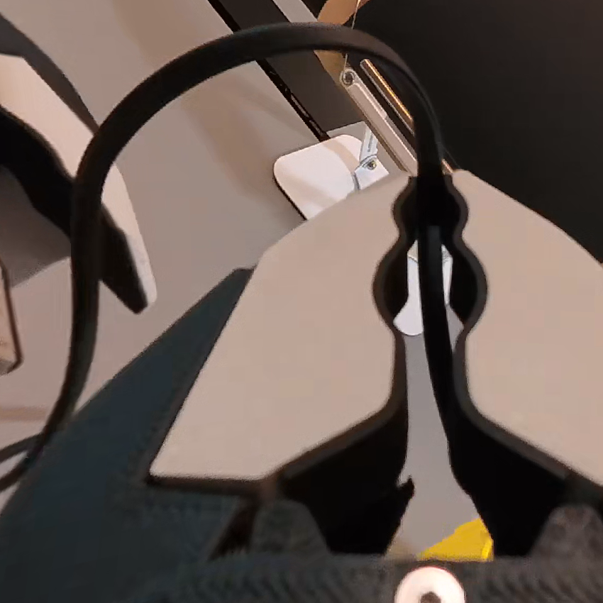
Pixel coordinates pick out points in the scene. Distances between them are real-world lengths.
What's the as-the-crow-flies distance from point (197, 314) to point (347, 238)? Straight line: 2.9 centimetres.
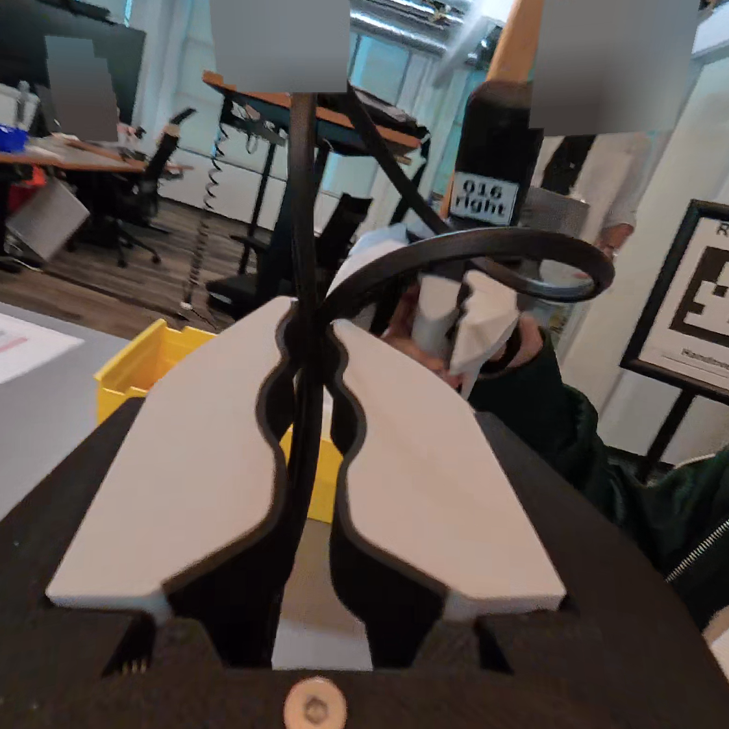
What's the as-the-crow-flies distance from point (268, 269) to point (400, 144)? Straight line: 66.2 centimetres.
